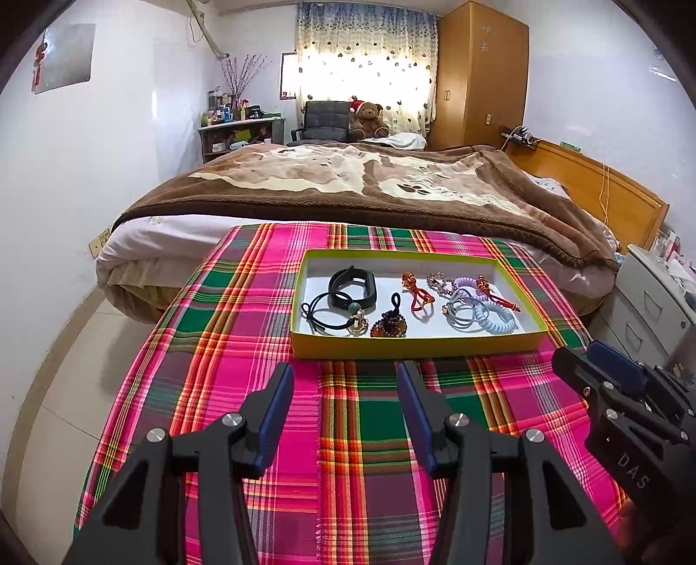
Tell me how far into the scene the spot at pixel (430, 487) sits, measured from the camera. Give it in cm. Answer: 15cm.
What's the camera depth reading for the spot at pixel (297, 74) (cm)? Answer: 188cm.
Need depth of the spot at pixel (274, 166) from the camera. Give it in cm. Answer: 101cm.
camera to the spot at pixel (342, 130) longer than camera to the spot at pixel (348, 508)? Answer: Yes.
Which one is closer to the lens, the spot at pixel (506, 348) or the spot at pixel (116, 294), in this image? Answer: The spot at pixel (506, 348).
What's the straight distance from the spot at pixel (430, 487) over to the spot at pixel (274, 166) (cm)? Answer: 116cm.
